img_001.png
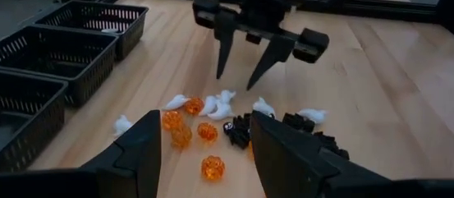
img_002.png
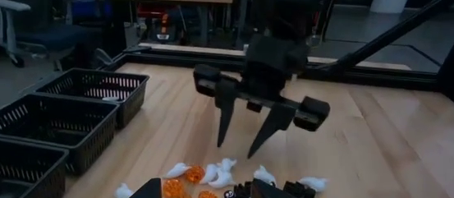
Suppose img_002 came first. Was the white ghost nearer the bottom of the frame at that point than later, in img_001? Yes
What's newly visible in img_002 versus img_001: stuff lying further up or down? Up
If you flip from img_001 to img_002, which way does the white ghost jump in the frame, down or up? Down
